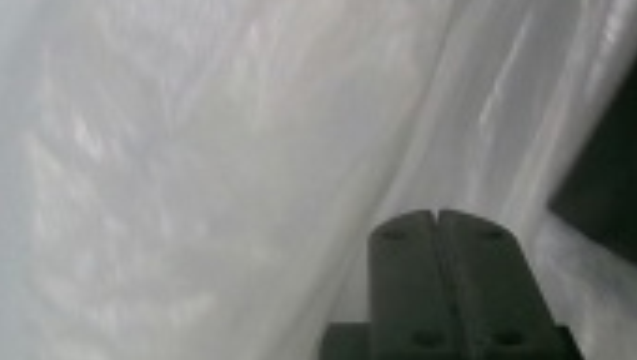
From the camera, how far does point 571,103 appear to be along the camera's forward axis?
0.12 m

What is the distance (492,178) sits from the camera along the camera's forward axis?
124 millimetres

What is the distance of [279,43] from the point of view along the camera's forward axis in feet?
0.43

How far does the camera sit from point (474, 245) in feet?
0.32

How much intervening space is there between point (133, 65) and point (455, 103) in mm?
54

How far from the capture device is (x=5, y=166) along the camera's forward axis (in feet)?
0.43

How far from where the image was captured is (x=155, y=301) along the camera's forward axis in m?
0.11

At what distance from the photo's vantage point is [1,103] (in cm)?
13.5

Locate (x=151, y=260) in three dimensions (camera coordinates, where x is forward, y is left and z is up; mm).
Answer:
(127, 26, -13)

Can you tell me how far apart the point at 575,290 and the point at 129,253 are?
0.07 metres

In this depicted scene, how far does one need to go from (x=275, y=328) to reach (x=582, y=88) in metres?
0.06

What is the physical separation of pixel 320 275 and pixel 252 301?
10 millimetres

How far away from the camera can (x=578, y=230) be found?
0.12 metres

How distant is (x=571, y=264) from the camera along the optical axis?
117 millimetres

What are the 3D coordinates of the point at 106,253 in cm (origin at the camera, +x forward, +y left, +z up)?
(12.7, 3.3, -1.1)

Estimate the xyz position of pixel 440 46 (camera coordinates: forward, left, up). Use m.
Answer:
(0.132, -0.020, 0.021)
